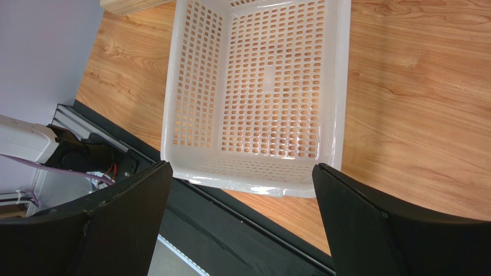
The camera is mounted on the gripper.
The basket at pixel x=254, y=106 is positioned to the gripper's right.
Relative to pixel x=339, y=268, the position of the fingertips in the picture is higher.
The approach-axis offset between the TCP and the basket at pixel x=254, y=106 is 0.231 metres.
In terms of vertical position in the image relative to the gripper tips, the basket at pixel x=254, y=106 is further up.
